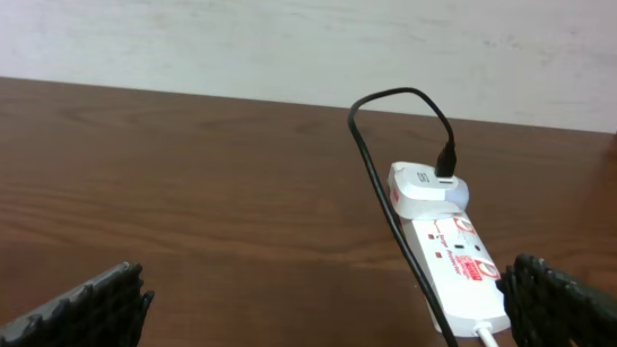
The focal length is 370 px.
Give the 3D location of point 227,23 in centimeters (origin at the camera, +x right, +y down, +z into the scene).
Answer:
(-12.0, -22.4, 54.0)

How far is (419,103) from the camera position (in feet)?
2.033

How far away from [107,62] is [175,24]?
0.130m

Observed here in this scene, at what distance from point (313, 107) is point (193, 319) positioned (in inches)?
16.13

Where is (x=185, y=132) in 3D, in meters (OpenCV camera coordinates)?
(-0.165, -0.055, 0.495)

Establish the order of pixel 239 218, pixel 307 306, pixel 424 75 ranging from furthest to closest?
pixel 424 75 → pixel 239 218 → pixel 307 306

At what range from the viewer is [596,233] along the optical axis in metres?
0.405

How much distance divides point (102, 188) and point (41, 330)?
0.356 metres

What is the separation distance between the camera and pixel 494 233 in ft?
1.268

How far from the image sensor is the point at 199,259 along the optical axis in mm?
315

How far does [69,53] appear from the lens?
0.564 meters

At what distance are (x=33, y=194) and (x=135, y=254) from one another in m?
0.143

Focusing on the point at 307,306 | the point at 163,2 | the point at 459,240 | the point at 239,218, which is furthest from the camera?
the point at 163,2

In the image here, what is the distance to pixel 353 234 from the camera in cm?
35.9

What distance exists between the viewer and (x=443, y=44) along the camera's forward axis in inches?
22.19

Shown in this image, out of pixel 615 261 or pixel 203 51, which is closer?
pixel 615 261

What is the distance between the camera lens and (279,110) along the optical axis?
1.914ft

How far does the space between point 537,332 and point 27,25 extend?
2.317 ft

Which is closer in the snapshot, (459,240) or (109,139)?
(459,240)

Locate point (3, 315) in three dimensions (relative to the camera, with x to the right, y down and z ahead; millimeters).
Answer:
(-210, 98, 258)

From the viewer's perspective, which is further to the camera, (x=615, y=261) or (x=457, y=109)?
(x=457, y=109)

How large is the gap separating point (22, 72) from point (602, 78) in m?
0.950

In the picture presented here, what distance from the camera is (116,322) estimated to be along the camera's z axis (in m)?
0.087
